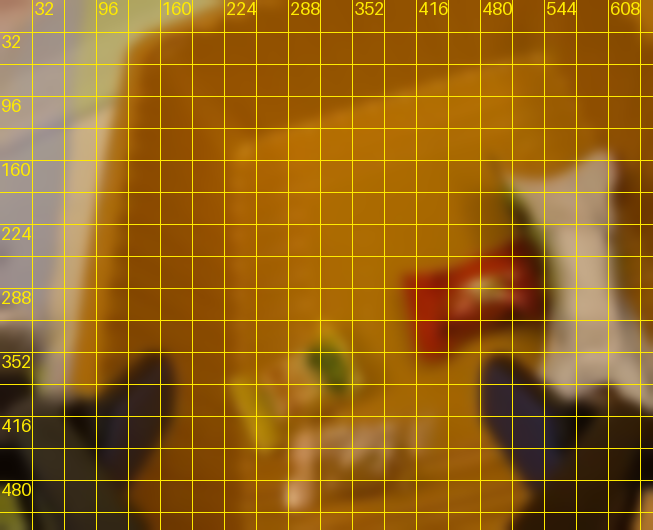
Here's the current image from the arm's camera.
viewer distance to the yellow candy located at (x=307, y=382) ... 0.229 meters.
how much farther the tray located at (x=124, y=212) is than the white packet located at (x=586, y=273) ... 0.036 meters.
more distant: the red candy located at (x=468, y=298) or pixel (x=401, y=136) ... Pixel (x=401, y=136).
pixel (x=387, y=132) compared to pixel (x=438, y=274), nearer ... Pixel (x=438, y=274).
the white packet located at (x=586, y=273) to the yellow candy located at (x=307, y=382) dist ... 0.099 meters.
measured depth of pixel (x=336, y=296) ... 0.261 meters.
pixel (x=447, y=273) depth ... 0.232 meters.
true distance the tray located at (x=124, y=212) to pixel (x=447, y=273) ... 0.118 meters.
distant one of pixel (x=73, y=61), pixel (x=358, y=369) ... Pixel (x=73, y=61).
